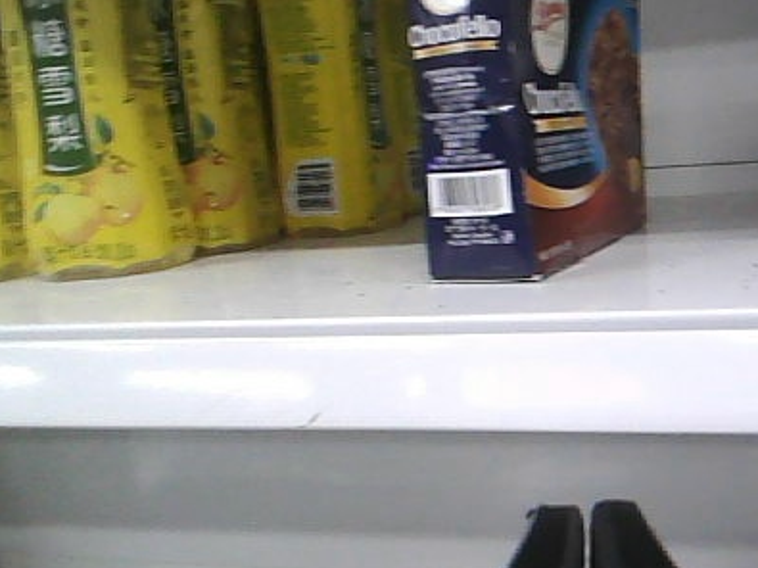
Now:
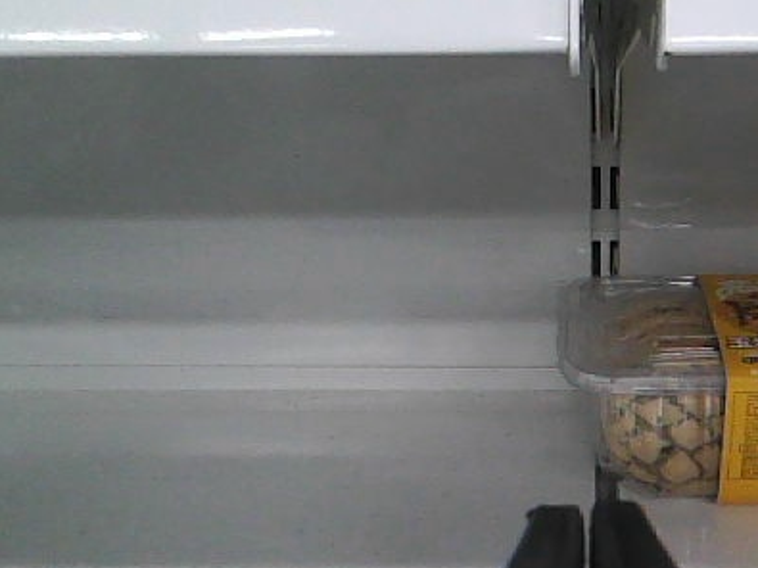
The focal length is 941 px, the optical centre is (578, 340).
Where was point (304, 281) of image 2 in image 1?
[557, 500]
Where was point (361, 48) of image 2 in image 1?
[654, 427]
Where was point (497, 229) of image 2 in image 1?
[740, 457]
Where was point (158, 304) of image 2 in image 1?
[429, 516]
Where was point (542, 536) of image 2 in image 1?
on the gripper
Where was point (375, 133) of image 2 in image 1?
hidden
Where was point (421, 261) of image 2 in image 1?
[665, 486]
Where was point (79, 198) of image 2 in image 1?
hidden
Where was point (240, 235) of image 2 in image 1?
[503, 457]
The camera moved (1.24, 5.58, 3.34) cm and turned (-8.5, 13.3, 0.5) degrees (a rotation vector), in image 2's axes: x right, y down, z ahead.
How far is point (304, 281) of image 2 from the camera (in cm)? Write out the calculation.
Same point in image 1: (557, 500)
Lens distortion: small
With the camera's turn undone = (557, 500) rotated by (8.5, -13.3, -0.5) degrees = (336, 362)
Parallax in y = 362 − 281 = 81 px
Pixels from centre = 362 − 340 = 22 px
Depth = (focal length × move down − pixels from centre × move ahead) ÷ parallax = (941 × 5.58 − 22 × 3.34) ÷ 81 = (5250.78 − 73.48) ÷ 81 = 5177.3 ÷ 81 = 63.9 cm
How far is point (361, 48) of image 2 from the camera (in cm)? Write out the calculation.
Same point in image 1: (654, 427)
Lens distortion: small
With the camera's turn undone = (654, 427) rotated by (8.5, -13.3, -0.5) degrees = (434, 287)
Parallax in y = 287 − 48 = 239 px
Pixels from centre = 287 − 340 = -53 px
Depth = (focal length × move down − pixels from centre × move ahead) ÷ parallax = (941 × 5.58 − (-53) × 3.34) ÷ 239 = (5250.78 − (-177.02)) ÷ 239 = 5427.8 ÷ 239 = 22.7 cm
